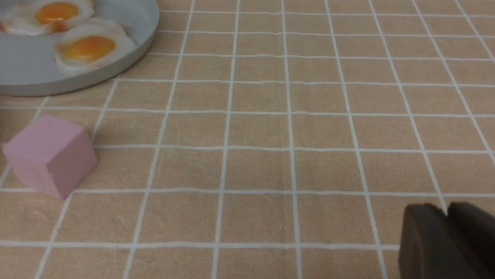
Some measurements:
**For a 4 cm opening, is the pink cube at 50,155 narrow enough? Return a boolean.**
False

